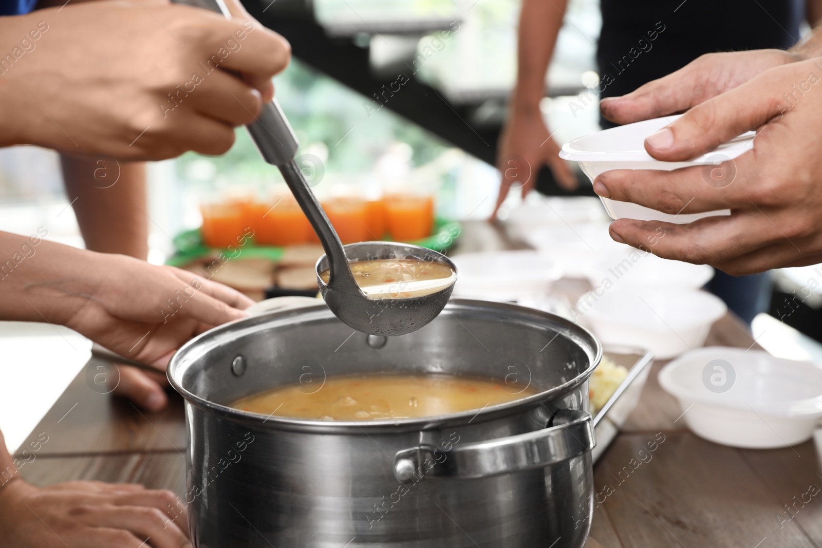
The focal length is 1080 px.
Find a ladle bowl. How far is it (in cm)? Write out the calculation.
Position in the image: (384, 307)
Opposite edges: (320, 291), (450, 293)
Apparent span = sqrt((450 - 320)^2 + (293 - 291)^2) = 130 px
Real span: about 8.8 cm
Distance from the camera = focal length * real span / apparent span = 1080 * 8.8 / 130 = 73.1 cm
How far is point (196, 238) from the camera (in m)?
1.40
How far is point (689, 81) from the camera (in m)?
0.83
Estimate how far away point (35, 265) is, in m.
0.82
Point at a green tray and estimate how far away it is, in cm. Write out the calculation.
Position in the image: (274, 252)
Opposite edges: (165, 262), (461, 232)
Apparent span = sqrt((461 - 165)^2 + (262 - 232)^2) = 298 px
Real span: about 37.2 cm
Distance from the camera = focal length * real span / apparent span = 1080 * 37.2 / 298 = 134.8 cm
